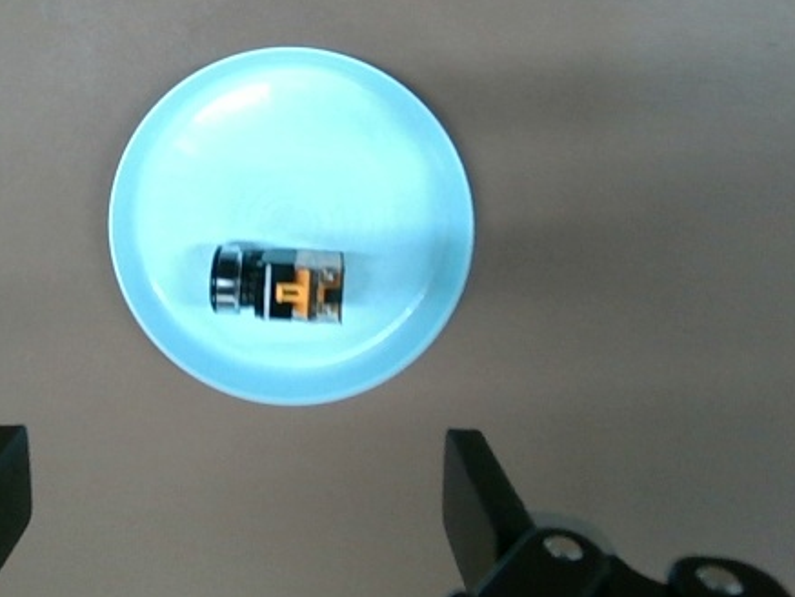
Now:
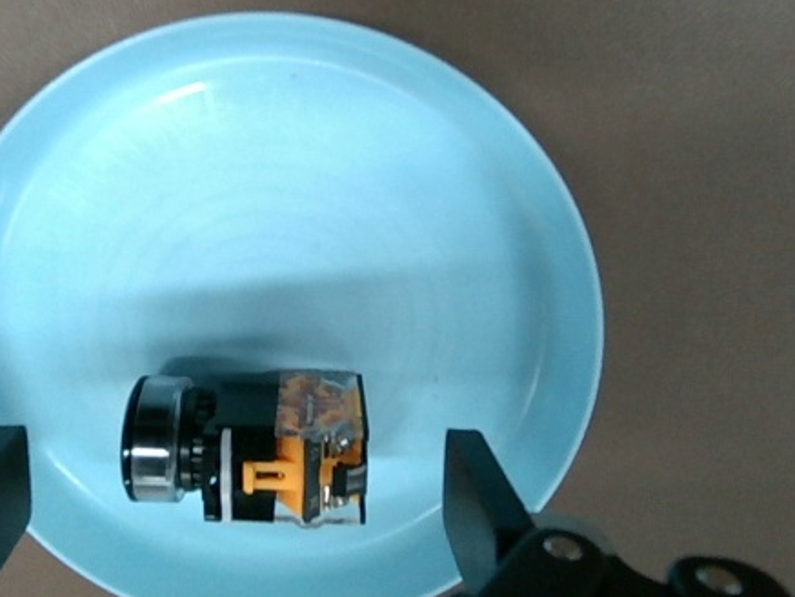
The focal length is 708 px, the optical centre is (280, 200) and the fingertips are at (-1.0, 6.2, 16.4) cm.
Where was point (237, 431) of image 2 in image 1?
[274, 265]
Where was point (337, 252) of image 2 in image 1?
[333, 183]
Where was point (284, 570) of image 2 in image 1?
[295, 372]
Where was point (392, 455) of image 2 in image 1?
[359, 304]
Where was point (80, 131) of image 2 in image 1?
[195, 108]
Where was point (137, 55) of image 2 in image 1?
[227, 67]
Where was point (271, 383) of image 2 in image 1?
[293, 250]
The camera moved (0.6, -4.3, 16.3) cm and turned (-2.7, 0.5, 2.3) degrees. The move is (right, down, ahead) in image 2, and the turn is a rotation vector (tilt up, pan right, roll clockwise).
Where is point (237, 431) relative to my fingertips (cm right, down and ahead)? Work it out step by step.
In image 1: (274, 265)
Lens distortion: small
Without the rotation = (274, 265) rotated by (2.7, -0.5, -2.3) degrees = (270, 232)
Parallax in y = 232 - 431 = -199 px
Pixels from centre = 232 - 200 = 32 px
Depth = (focal length × move down - pixels from centre × move ahead) / parallax = (708 × (-4.3) - 32 × 16.3) / (-199) = (-3044.4 - 521.6) / (-199) = -3566 / (-199) = 17.9 cm
Right of the camera = (x - centre x) × depth / focal length = (237 - 280) × 17.9 / 708 = -1.1 cm
Down from the camera = (y - centre y) × depth / focal length = (431 - 200) × 17.9 / 708 = 5.8 cm
Offset = (right, down, depth) - fingertips = (-1.1, 5.8, 17.9) - (-1.0, 6.2, 16.4) = (-0.1, -0.4, 1.5) cm
Would closing now pinch that exact spot? no
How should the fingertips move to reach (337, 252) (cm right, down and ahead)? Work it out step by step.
In image 1: (333, 183)
Lens distortion: small
Without the rotation = (333, 183) rotated by (2.7, -0.5, -2.3) degrees = (326, 148)
Parallax in y = 148 - 252 = -104 px
Pixels from centre = 148 - 200 = -52 px
Depth = (focal length × move down - pixels from centre × move ahead) / parallax = (708 × (-4.3) - (-52) × 16.3) / (-104) = (-3044.4 - (-847.6)) / (-104) = -2196.8 / (-104) = 21.1 cm
Right of the camera = (x - centre x) × depth / focal length = (337 - 280) × 21.1 / 708 = 1.7 cm
Down from the camera = (y - centre y) × depth / focal length = (252 - 200) × 21.1 / 708 = 1.5 cm
Offset = (right, down, depth) - fingertips = (1.7, 1.5, 21.1) - (-1.0, 6.2, 16.4) = (2.7, -4.7, 4.7) cm
Would closing now pinch that exact spot? no
